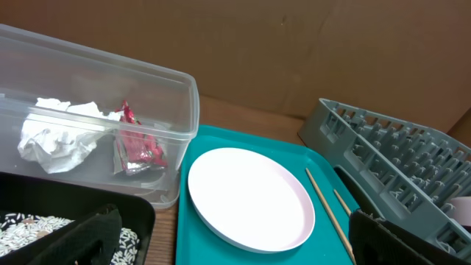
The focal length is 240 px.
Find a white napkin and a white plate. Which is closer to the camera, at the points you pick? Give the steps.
White napkin: pixel (57, 143), depth ≈ 24.4 cm
White plate: pixel (252, 202), depth ≈ 34.2 cm
Comparison: 24.4 < 34.2
Closer: white napkin
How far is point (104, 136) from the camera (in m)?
0.248
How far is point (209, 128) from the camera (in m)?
0.454
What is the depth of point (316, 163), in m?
0.500
